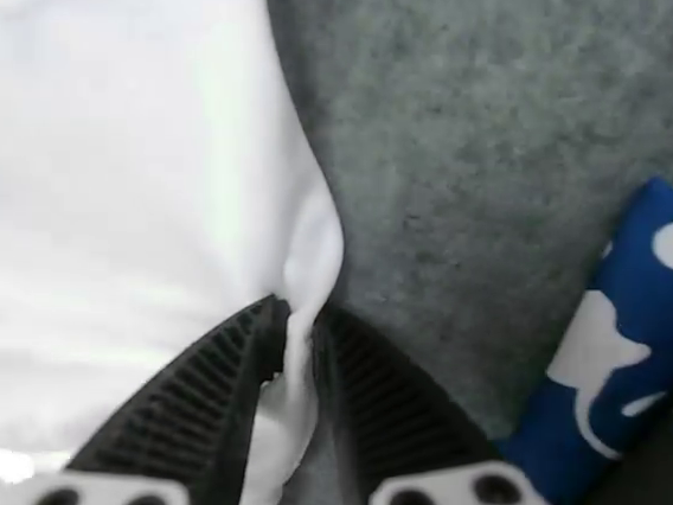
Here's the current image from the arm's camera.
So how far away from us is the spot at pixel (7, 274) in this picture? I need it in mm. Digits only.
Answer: 118
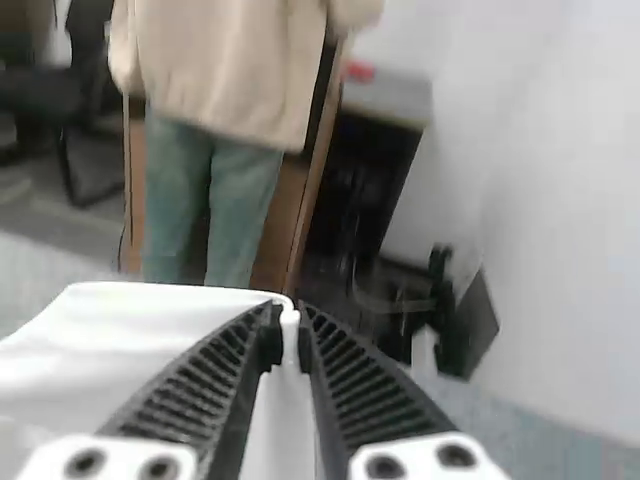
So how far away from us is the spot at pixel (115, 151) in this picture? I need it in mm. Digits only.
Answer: 2129
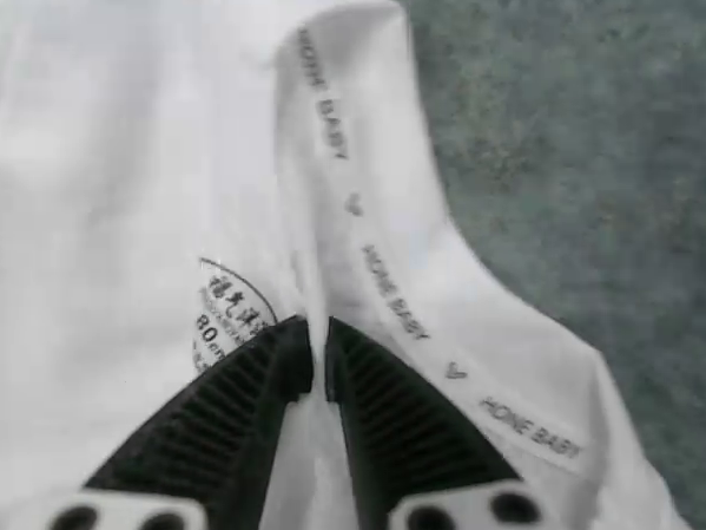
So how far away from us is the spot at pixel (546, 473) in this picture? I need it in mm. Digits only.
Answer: 125
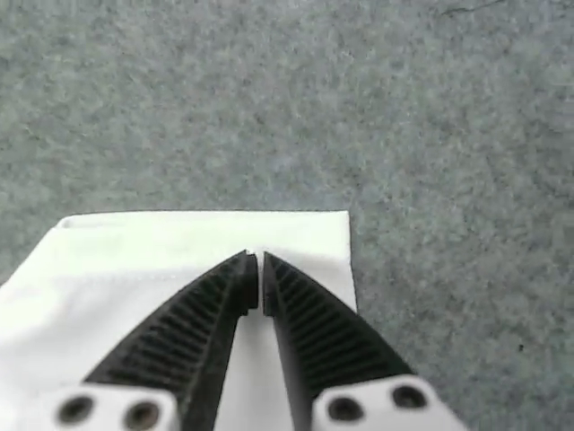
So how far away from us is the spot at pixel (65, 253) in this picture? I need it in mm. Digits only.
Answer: 127
